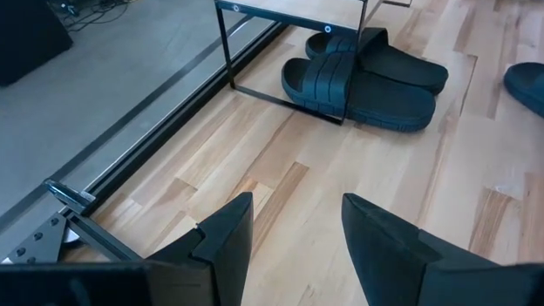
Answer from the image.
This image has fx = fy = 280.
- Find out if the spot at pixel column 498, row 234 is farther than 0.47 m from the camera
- No.
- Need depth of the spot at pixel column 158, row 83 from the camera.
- Approximately 1.900 m.
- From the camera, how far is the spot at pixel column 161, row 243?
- Approximately 0.339 m.
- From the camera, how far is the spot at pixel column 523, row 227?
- Approximately 0.305 m.
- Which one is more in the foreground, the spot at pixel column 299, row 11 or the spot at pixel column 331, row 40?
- The spot at pixel column 299, row 11.
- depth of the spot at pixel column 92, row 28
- Approximately 2.363 m.
